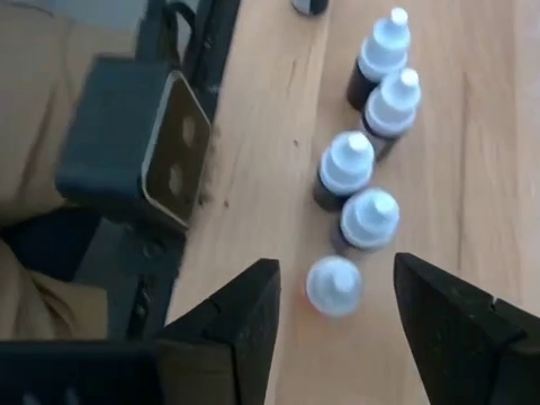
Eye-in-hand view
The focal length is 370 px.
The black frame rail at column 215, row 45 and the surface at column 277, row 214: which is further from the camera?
The black frame rail at column 215, row 45.
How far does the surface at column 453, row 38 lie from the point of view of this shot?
About 175 millimetres.
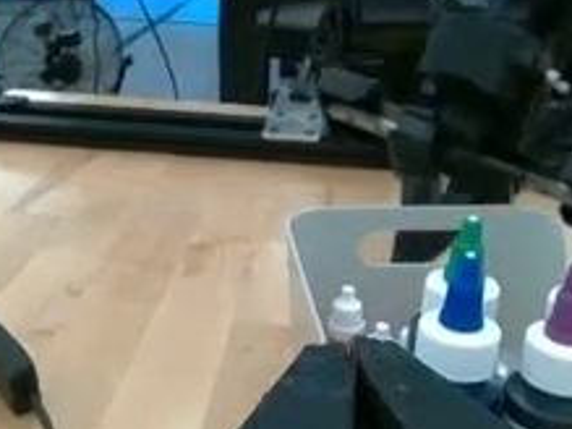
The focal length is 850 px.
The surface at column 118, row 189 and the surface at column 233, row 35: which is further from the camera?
The surface at column 233, row 35.
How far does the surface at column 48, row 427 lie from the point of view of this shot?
About 372 millimetres.
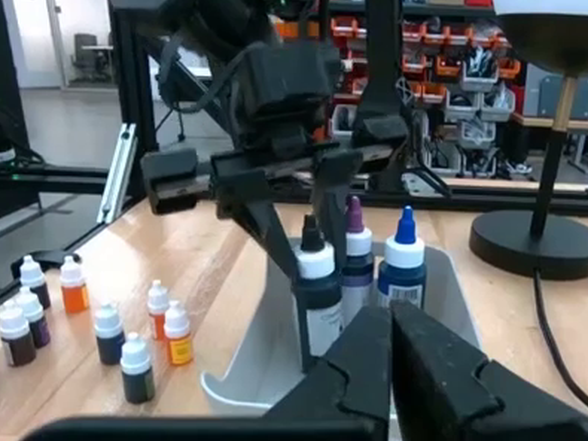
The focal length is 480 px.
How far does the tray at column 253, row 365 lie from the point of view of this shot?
About 321 millimetres.
